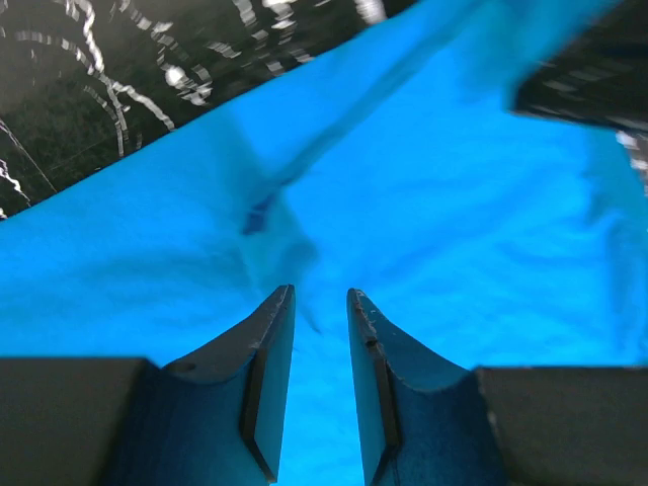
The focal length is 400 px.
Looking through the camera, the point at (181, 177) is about 17 cm away.
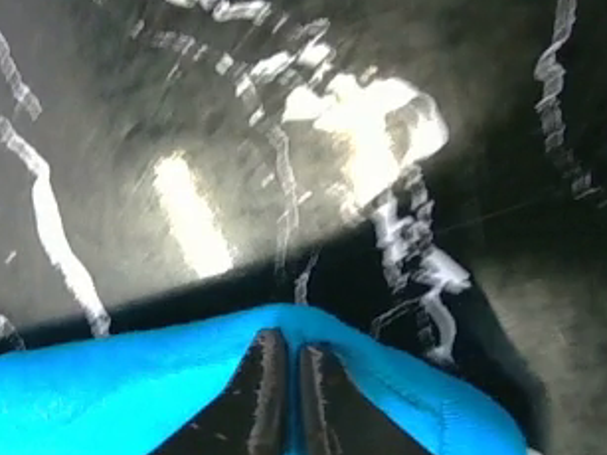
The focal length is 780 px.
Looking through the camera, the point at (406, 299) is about 16 cm away.
